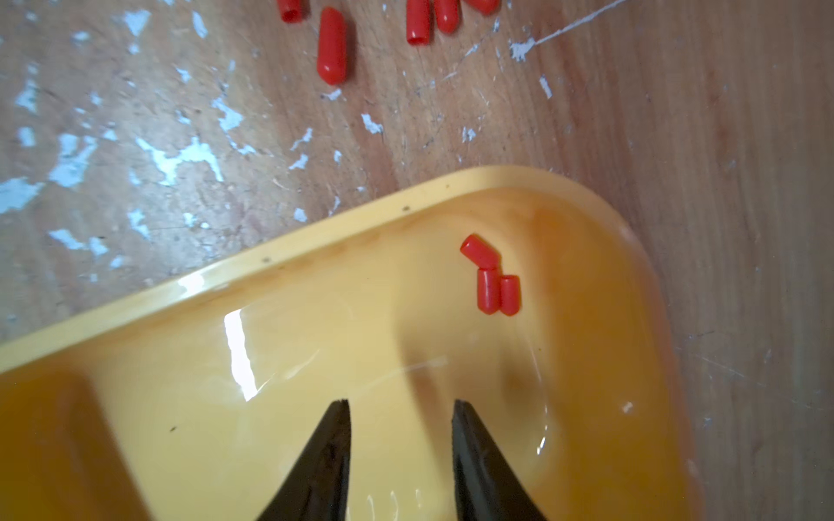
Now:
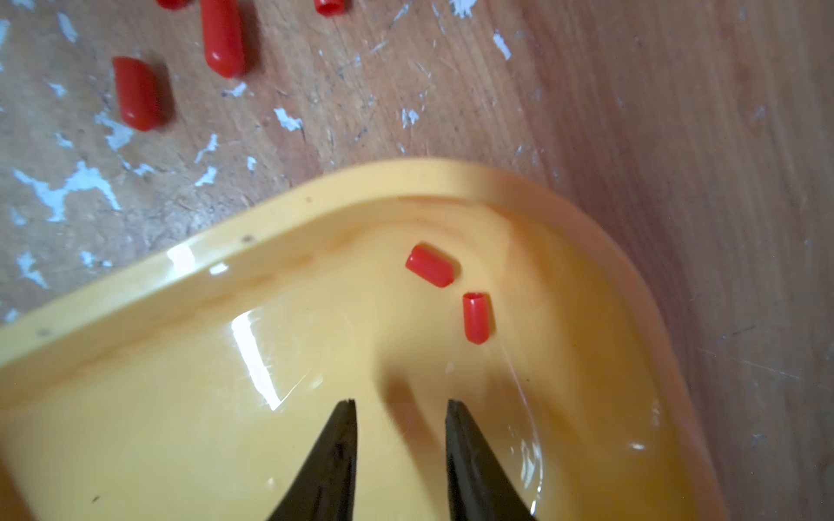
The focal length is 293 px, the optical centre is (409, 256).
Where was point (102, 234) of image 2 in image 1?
[204, 200]
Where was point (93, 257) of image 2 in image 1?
[194, 219]
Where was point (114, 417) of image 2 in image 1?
[196, 357]
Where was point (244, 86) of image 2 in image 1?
[339, 92]
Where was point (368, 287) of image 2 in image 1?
[420, 268]
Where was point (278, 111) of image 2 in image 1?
[364, 116]
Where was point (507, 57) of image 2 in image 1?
[548, 97]
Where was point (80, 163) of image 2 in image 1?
[194, 138]
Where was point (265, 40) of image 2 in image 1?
[361, 57]
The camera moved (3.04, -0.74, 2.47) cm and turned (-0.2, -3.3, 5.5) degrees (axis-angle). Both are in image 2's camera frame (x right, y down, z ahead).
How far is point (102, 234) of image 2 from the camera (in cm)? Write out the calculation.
Same point in image 1: (204, 200)
Lens distortion: small
With the camera's turn undone = (204, 200) rotated by (0.2, 3.3, -5.5) degrees = (224, 219)
Parallax in x = 224 − 102 = 122 px
Pixels from centre = 224 − 409 = -185 px
Depth = (focal length × move right − pixels from centre × move ahead) / parallax = (293 × 3.04 − (-185) × 2.47) / 122 = (890.72 − (-456.95)) / 122 = 1347.67 / 122 = 11.0 cm
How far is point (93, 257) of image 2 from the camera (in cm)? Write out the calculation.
Same point in image 1: (194, 219)
Lens distortion: small
With the camera's turn undone = (194, 219) rotated by (0.2, 3.3, -5.5) degrees = (216, 239)
Parallax in x = 216 − 93 = 123 px
Pixels from centre = 216 − 409 = -193 px
Depth = (focal length × move right − pixels from centre × move ahead) / parallax = (293 × 3.04 − (-193) × 2.47) / 123 = (890.72 − (-476.71)) / 123 = 1367.43 / 123 = 11.1 cm
